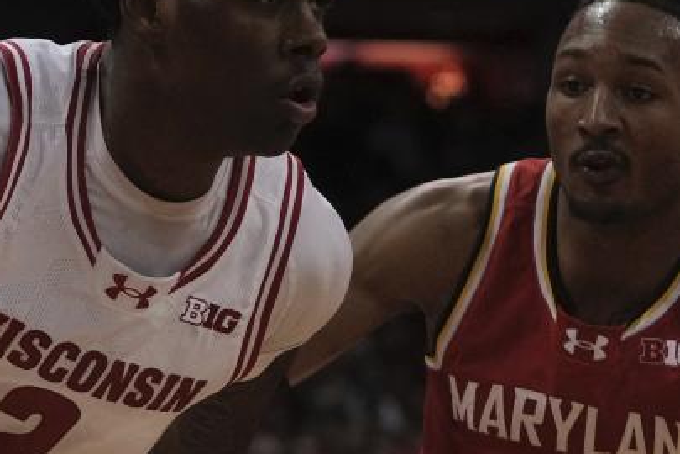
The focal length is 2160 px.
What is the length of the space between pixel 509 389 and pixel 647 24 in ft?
2.37

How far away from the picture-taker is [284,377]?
13.2 feet

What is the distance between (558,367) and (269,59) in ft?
2.98

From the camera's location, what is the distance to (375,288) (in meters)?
4.10

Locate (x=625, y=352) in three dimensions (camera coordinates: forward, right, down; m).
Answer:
(3.96, 0.52, 0.23)

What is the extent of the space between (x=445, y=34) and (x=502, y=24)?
0.71 metres

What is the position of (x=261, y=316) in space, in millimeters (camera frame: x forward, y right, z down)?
(3642, -133, 152)

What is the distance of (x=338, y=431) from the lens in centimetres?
1670

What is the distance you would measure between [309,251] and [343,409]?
13864 millimetres

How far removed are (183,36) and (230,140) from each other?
18 cm

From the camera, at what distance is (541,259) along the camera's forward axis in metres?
4.06

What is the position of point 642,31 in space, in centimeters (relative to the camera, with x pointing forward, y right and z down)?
(401, 56, -36)

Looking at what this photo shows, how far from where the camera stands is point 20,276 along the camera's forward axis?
3.40 metres

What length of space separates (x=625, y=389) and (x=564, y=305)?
204 millimetres

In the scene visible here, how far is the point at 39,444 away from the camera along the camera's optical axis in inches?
137

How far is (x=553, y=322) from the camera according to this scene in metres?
4.01

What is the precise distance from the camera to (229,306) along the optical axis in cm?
358

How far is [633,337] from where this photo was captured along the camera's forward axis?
397 centimetres
